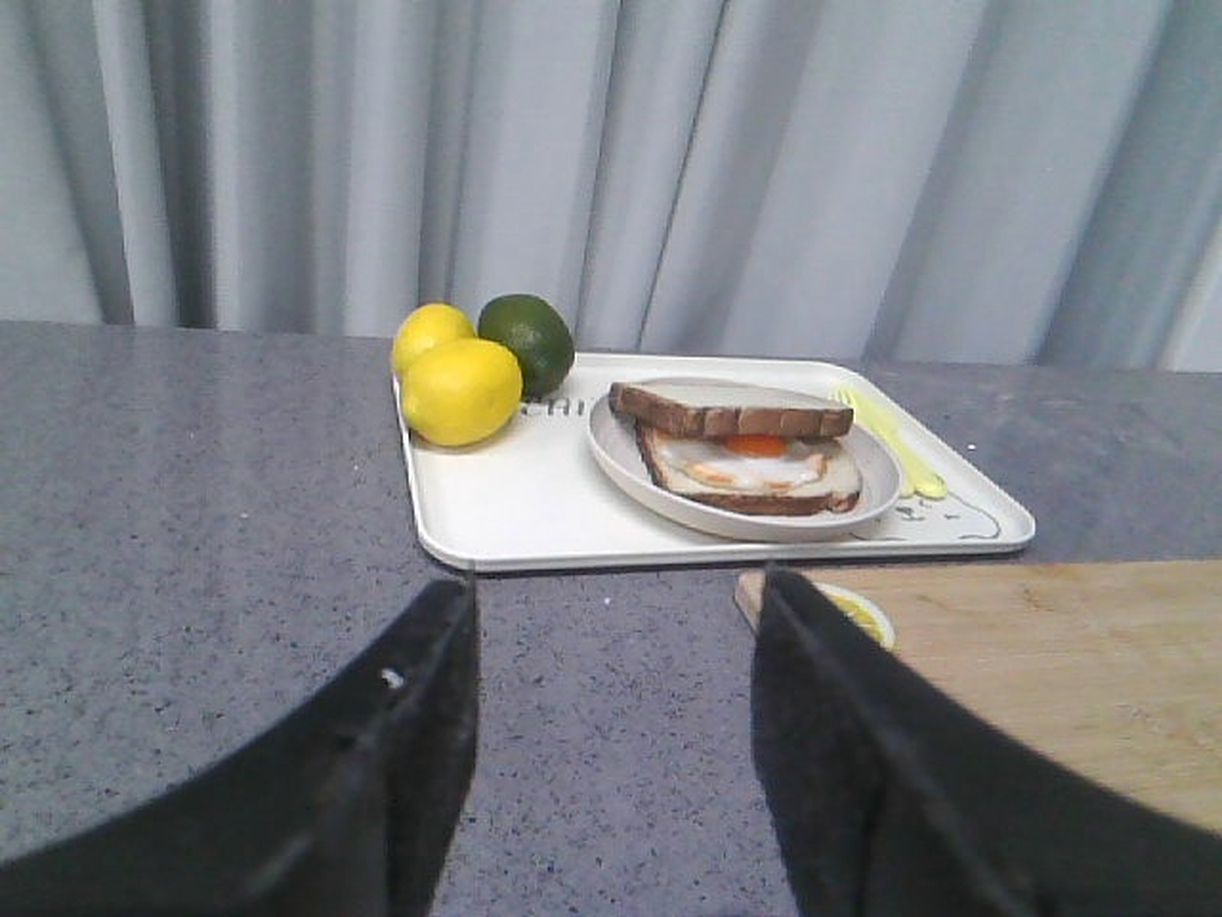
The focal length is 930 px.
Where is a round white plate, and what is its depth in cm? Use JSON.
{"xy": [613, 434], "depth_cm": 61.9}
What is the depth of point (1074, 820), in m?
0.07
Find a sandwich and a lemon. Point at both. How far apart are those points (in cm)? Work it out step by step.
Sandwich: at (736, 447), depth ~ 57.3 cm
Lemon: at (461, 392), depth ~ 55.7 cm
Offset in the image plane ~ 16.9 cm
Depth offset = 57.3 - 55.7 = 1.6 cm
Total distance = sqrt(offset in the image plane**2 + depth offset**2) = sqrt(16.9**2 + 1.6**2) = 17.0 cm
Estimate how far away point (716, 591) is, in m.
0.49
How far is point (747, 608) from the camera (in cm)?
46.7
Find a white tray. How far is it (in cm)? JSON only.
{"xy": [520, 501], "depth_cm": 53.9}
